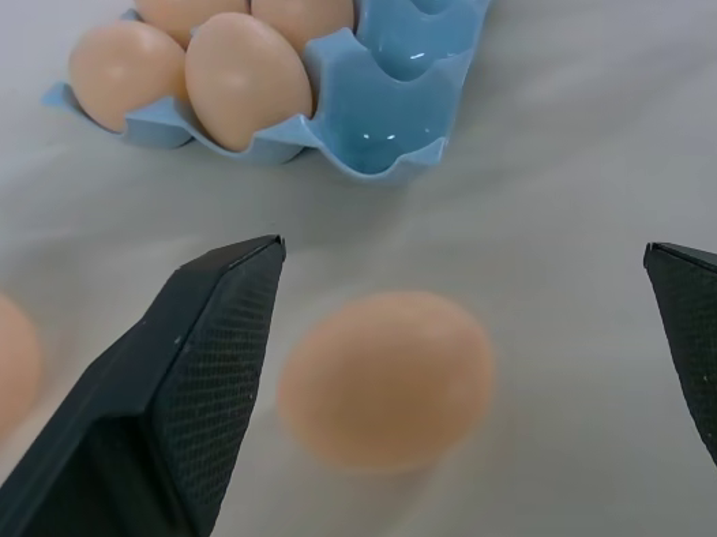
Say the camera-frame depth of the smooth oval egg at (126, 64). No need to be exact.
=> Somewhere near 18 cm.
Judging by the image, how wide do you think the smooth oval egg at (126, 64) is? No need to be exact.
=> I'd put it at 4 cm.
